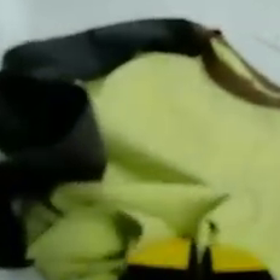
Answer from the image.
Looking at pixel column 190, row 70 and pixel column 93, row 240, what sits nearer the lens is pixel column 93, row 240.
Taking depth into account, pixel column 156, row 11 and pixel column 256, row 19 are 7 in apart.
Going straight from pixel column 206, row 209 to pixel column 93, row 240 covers 2 in.
